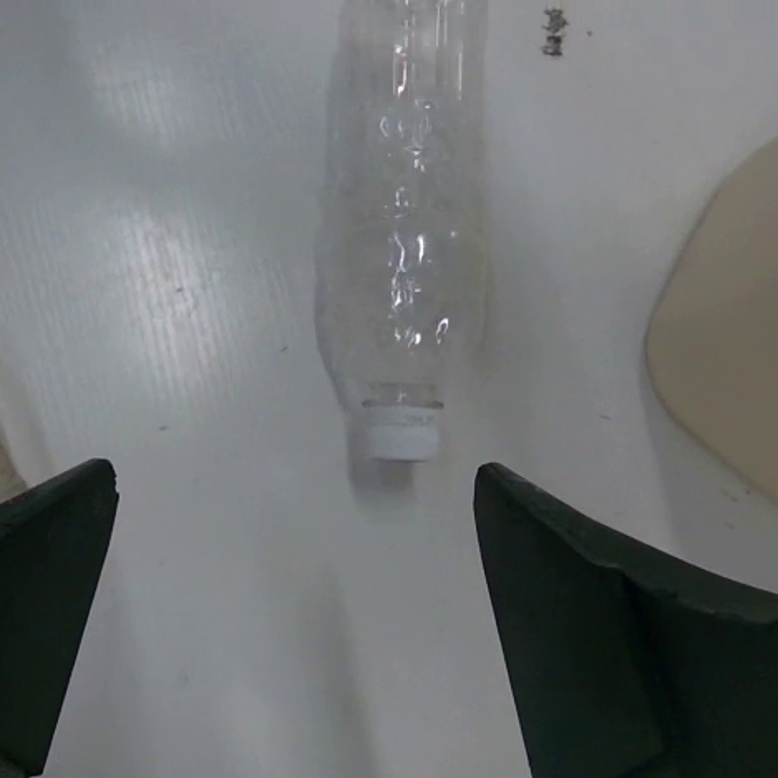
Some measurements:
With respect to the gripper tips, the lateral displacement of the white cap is 0.04 m right.
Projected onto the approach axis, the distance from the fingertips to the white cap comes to 0.08 m.
